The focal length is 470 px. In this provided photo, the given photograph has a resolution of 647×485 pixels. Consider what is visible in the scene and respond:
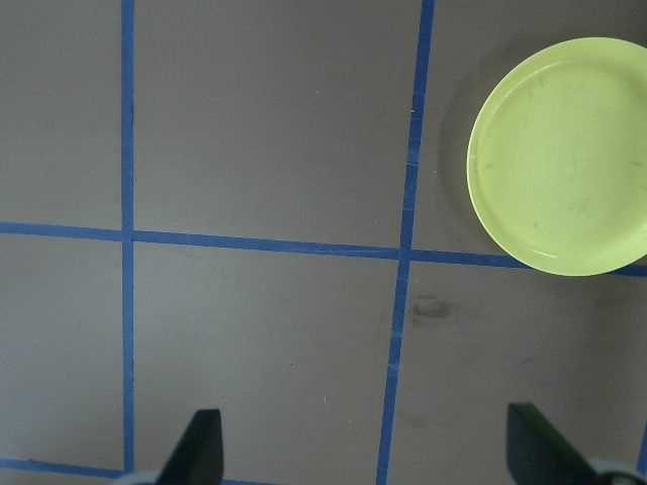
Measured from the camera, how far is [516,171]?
1.255 ft

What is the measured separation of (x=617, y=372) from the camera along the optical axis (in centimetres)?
41.3

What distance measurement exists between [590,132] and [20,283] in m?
0.51

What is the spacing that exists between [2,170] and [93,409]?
234 millimetres

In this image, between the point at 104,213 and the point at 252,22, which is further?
the point at 104,213

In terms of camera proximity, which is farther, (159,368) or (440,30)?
(159,368)

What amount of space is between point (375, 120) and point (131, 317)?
278 millimetres

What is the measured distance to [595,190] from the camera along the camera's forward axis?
1.254 ft

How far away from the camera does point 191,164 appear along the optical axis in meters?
0.40

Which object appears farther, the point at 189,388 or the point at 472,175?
the point at 189,388

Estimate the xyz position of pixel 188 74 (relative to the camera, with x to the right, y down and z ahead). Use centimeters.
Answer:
(-11.4, -13.8, 38.5)

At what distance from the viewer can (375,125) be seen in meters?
0.39

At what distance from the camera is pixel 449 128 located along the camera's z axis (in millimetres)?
383

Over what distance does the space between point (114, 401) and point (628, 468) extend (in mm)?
484

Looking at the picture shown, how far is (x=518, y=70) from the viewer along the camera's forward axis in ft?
1.18

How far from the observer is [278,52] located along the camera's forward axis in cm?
37.8

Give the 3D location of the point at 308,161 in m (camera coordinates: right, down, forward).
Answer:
(-0.016, -0.068, 0.393)

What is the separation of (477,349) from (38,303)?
400mm

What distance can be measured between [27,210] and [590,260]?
486 millimetres

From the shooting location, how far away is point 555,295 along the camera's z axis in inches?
15.88

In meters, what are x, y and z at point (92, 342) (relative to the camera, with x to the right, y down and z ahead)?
(-0.217, 0.093, 0.432)
